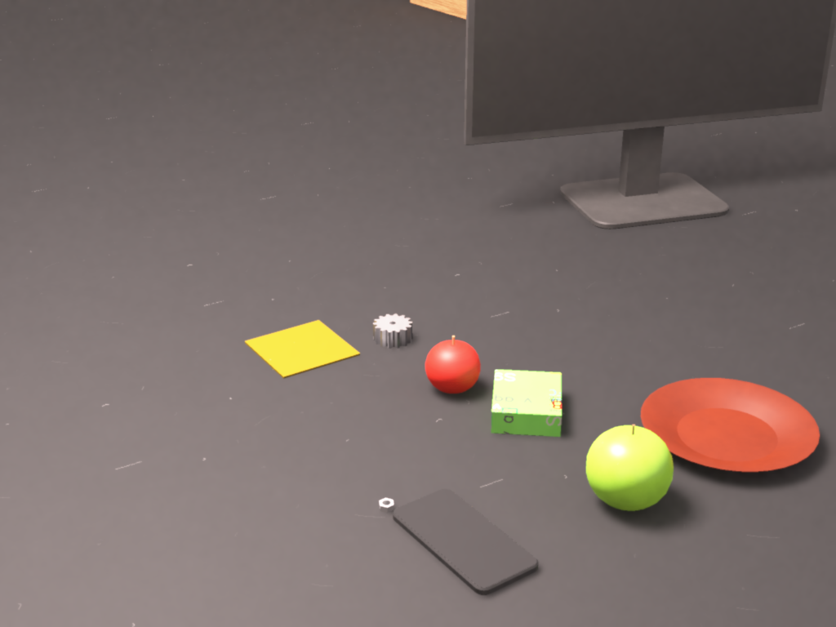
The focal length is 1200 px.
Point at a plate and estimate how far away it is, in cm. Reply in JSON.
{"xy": [731, 424], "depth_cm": 126.9}
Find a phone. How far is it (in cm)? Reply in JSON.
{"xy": [465, 541], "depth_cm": 108.7}
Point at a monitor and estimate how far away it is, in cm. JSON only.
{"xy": [639, 83], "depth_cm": 174.3}
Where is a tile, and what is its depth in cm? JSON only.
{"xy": [301, 349], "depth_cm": 141.9}
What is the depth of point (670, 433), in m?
1.245
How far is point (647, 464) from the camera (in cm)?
110.1
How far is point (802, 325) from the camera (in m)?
1.479
